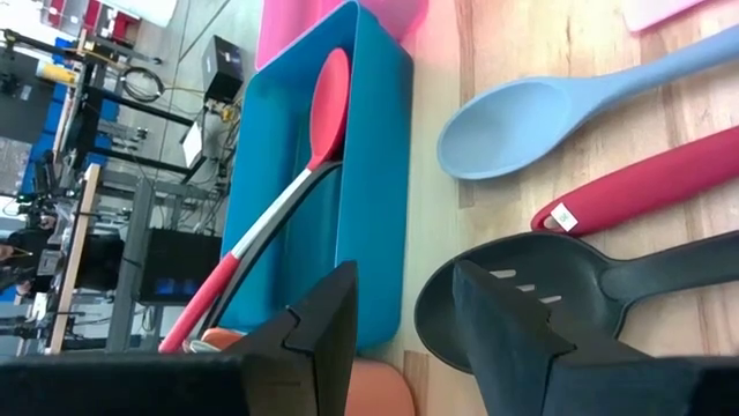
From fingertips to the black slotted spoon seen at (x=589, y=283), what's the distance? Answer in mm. 114 mm
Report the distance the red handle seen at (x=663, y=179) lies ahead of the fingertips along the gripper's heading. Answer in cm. 5.8 cm
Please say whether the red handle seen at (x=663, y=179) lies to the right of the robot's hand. yep
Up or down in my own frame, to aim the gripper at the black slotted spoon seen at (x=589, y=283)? down
